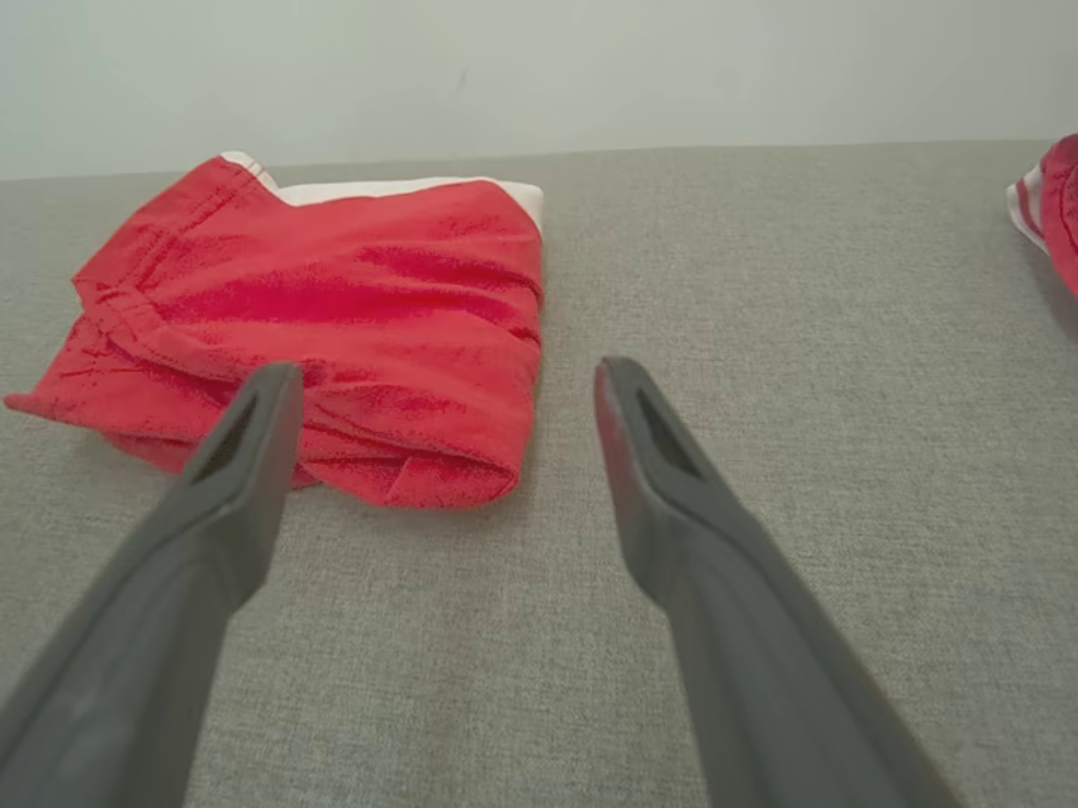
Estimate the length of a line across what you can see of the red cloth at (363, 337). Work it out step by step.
True span ≈ 14.5 cm
Edges: (84, 312), (539, 353)
Span in pixels = √((539 - 84)² + (353 - 312)²) = 457 px
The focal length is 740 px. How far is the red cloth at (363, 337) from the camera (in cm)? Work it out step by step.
Depth = focal length × true span / span in pixels = 740 × 14.5 / 457 = 23.5 cm
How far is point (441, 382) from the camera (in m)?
0.205
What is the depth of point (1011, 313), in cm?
26.2
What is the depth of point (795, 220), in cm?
33.7
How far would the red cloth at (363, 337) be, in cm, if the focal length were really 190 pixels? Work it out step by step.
Depth = focal length × true span / span in pixels = 190 × 14.5 / 457 = 6.0 cm
